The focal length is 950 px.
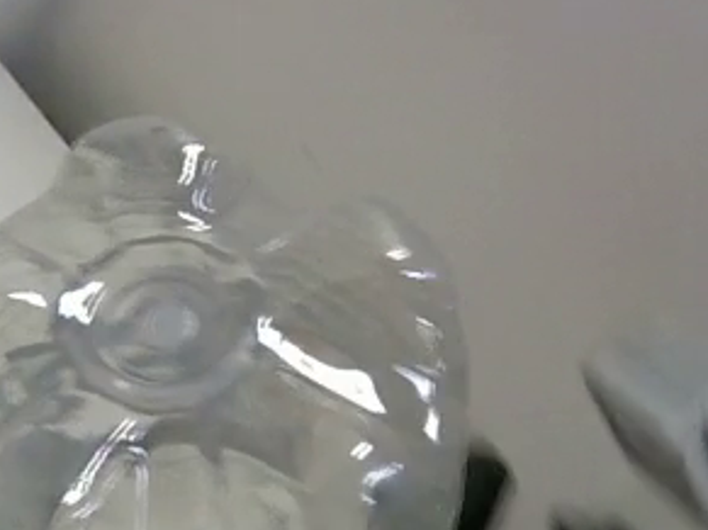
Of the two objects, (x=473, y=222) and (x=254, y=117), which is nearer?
(x=473, y=222)

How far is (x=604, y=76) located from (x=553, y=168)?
0.221 ft

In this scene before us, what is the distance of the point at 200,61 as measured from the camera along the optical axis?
2.630ft

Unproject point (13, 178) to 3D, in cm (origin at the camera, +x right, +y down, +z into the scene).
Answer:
(-27.3, -7.0, 74.9)

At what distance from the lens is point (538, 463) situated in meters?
0.748

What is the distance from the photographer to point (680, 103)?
642mm

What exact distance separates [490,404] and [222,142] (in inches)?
12.09

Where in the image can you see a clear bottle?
[166, 460]

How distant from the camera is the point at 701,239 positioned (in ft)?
2.165

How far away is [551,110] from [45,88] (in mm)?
475

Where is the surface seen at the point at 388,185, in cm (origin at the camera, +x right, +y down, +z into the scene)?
(2.4, -5.8, 74.8)

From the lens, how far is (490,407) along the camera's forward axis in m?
0.755

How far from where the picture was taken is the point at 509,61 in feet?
2.239

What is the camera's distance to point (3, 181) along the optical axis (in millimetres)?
740

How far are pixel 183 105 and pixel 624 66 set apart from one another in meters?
0.356

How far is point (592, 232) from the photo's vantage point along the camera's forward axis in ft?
2.261

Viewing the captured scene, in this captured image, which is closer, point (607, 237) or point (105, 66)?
point (607, 237)
